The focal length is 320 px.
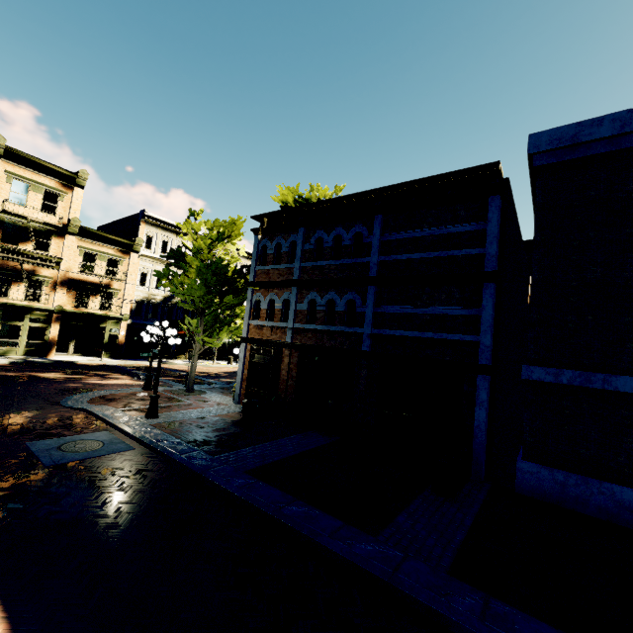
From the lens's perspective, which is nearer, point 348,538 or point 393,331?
point 348,538

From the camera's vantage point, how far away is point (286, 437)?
11.4m

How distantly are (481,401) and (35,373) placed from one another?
2379cm

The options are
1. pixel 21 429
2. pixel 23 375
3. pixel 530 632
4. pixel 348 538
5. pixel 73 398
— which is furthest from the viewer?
pixel 23 375

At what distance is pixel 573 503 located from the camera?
318 inches

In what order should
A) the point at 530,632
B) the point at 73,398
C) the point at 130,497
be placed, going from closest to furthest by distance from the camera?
1. the point at 530,632
2. the point at 130,497
3. the point at 73,398

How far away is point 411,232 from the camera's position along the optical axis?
1162 centimetres

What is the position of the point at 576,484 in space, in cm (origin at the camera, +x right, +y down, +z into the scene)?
(663, 428, 809)

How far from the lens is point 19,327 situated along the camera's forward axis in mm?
23812

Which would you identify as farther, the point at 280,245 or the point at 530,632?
the point at 280,245

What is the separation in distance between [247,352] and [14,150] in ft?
78.5

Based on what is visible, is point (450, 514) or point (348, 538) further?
point (450, 514)

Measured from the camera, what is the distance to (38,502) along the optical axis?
6.12 m

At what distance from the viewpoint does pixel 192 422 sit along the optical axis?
12.0 meters

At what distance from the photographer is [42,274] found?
2477cm

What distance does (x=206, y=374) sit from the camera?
26453mm

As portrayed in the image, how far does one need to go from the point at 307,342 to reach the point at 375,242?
16.7 ft

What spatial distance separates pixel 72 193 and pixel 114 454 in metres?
26.6

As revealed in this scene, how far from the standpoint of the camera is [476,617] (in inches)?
171

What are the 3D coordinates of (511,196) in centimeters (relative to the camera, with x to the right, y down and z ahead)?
(681, -419, 1104)

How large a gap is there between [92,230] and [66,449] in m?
24.5

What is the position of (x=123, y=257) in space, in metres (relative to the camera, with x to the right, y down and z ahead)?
(-17.82, -5.42, 29.17)

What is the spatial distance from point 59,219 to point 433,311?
28.4 meters
